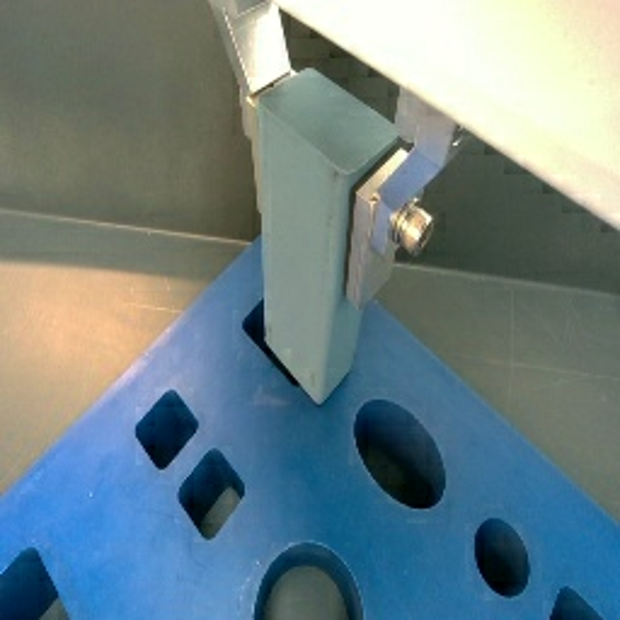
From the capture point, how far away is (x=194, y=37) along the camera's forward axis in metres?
0.228

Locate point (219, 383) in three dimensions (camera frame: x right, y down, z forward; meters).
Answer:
(-0.042, 0.028, 0.188)

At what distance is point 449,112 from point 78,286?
0.276 metres

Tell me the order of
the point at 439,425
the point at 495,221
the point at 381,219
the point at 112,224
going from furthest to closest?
the point at 112,224
the point at 495,221
the point at 439,425
the point at 381,219

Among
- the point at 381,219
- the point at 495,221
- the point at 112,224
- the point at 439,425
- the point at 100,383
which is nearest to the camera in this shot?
the point at 381,219

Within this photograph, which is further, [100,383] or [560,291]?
[560,291]

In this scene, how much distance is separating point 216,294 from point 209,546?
3.86 inches

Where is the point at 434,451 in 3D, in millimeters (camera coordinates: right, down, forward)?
(63, 51, 179)

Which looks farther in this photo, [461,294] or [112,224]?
[112,224]

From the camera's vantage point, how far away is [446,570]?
0.154 m

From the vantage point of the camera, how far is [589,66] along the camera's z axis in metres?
0.061

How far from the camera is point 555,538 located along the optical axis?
16.1 cm

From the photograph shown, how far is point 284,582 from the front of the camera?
196mm

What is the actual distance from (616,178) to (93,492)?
0.630 feet

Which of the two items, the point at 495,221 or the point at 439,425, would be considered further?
the point at 495,221

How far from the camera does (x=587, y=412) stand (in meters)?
0.241

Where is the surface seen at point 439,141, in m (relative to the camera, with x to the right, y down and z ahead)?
(0.034, -0.031, 0.092)

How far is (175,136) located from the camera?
0.261 meters

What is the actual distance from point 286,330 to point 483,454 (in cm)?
10.2

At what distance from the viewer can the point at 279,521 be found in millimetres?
161

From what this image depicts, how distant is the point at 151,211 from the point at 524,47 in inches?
10.89

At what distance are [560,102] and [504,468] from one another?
0.145 m

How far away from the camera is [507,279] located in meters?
0.285
